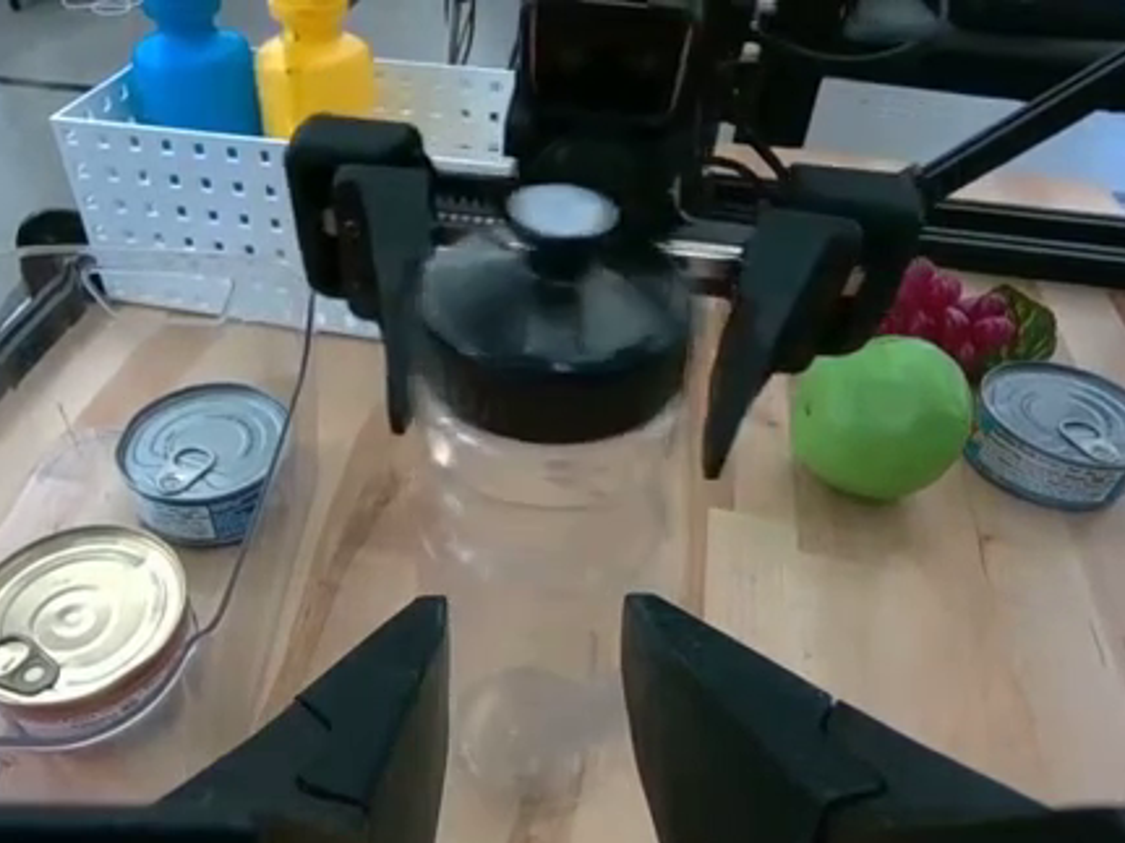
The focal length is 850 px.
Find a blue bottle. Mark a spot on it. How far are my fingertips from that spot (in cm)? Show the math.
Where the fingertips would meet: at (542, 625), depth ≈ 11.0 cm
Blue bottle: at (191, 56), depth ≈ 50.3 cm
Forward = object depth - fingertip depth = 50.3 - 11.0 = 39.3 cm
Right of the fingertips ≈ -17.3 cm
Down from the fingertips ≈ -27.2 cm
Straight-line distance = √(forward² + right² + down²) = √(39.3² + (-17.3)² + (-27.2)²) = 50.8 cm
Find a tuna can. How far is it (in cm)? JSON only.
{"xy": [1068, 434], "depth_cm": 42.8}
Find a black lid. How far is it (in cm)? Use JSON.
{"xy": [552, 356], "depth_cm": 18.1}
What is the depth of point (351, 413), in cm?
48.2
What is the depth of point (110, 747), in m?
0.33
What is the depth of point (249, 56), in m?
0.52
